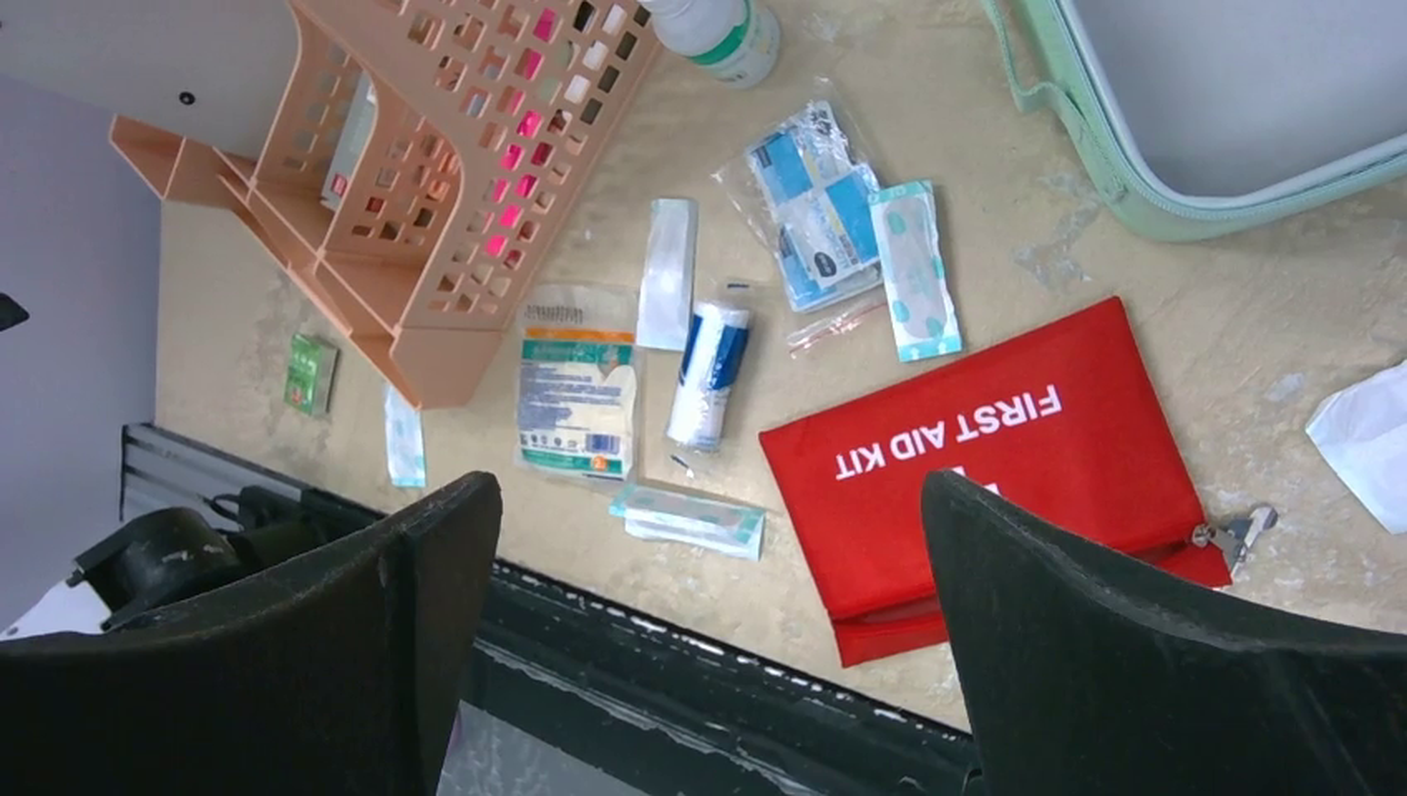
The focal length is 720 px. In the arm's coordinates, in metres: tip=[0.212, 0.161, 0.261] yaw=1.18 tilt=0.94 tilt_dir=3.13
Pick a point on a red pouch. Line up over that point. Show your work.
Red pouch: pixel (1032, 415)
Where the gripper would land: (927, 419)
Offset right in the picture ~ 0.049 m
Offset up in the picture ~ 0.003 m
Picture right, in the arm's axes = (cos(yaw), sin(yaw)) = (cos(1.18), sin(1.18)) = (0.381, 0.925)
Picture up, in the arm's axes = (-sin(yaw), cos(yaw)) = (-0.925, 0.381)
Move = offset right * picture right + offset up * picture up = 0.049 * (0.381, 0.925) + 0.003 * (-0.925, 0.381) = (0.016, 0.046) m
New position = tip + move = (0.212, 0.161) + (0.016, 0.046) = (0.228, 0.207) m
Length of the move = sqrt(0.016**2 + 0.046**2) = 0.049 m
Already lined up (within 0.02 m)? 0.049 >= 0.02, so no
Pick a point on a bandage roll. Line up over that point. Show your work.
Bandage roll: pixel (715, 347)
Where the gripper would land: (927, 419)
Offset right in the picture ~ -0.110 m
Offset up in the picture ~ 0.037 m
Picture right, in the arm's axes = (cos(yaw), sin(yaw)) = (cos(1.18), sin(1.18)) = (0.381, 0.925)
Picture up, in the arm's axes = (-sin(yaw), cos(yaw)) = (-0.925, 0.381)
Move = offset right * picture right + offset up * picture up = -0.110 * (0.381, 0.925) + 0.037 * (-0.925, 0.381) = (-0.076, -0.088) m
New position = tip + move = (0.212, 0.161) + (-0.076, -0.088) = (0.136, 0.073) m
Length of the move = sqrt((-0.076)**2 + (-0.088)**2) = 0.116 m
Already lined up (within 0.02 m)? 0.116 >= 0.02, so no
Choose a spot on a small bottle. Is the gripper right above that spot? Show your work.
Small bottle: pixel (720, 32)
Where the gripper would land: (927, 419)
Offset right in the picture ~ -0.089 m
Offset up in the picture ~ 0.187 m
Picture right, in the arm's axes = (cos(yaw), sin(yaw)) = (cos(1.18), sin(1.18)) = (0.381, 0.925)
Picture up, in the arm's axes = (-sin(yaw), cos(yaw)) = (-0.925, 0.381)
Move = offset right * picture right + offset up * picture up = -0.089 * (0.381, 0.925) + 0.187 * (-0.925, 0.381) = (-0.207, -0.011) m
New position = tip + move = (0.212, 0.161) + (-0.207, -0.011) = (0.005, 0.150) m
Length of the move = sqrt((-0.207)**2 + (-0.011)**2) = 0.207 m
Lined up (within 0.02 m)? 0.207 >= 0.02, so no
